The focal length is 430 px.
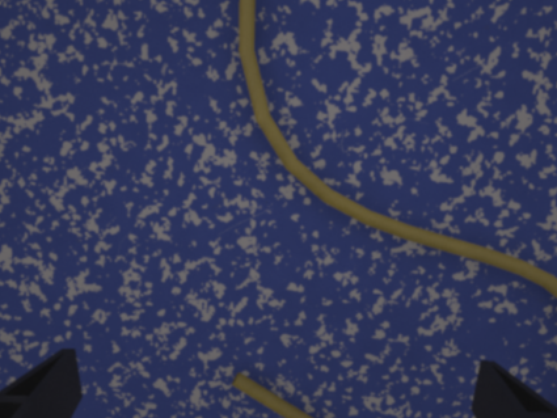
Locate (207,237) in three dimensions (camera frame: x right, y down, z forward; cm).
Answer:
(-2.9, 1.2, 17.2)

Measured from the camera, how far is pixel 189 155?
16.6cm

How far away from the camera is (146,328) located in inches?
7.12

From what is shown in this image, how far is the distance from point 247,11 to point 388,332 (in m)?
0.135

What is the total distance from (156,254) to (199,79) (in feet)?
0.238

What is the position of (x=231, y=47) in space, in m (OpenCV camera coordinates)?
(-0.018, -0.061, 0.157)

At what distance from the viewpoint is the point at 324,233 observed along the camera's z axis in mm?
169

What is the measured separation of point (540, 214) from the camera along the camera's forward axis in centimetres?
16.3

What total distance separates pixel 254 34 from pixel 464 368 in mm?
156

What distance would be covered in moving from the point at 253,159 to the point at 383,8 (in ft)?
0.237

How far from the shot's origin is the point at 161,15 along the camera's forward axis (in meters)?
0.157

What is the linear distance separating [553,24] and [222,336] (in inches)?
6.76

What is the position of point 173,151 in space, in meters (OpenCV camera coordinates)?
(-0.041, -0.023, 0.166)

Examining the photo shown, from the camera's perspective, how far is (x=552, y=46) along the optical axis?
152mm

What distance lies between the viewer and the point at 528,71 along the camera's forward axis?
0.154m

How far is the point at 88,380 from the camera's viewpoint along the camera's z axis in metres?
0.187

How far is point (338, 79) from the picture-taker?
15.8 cm
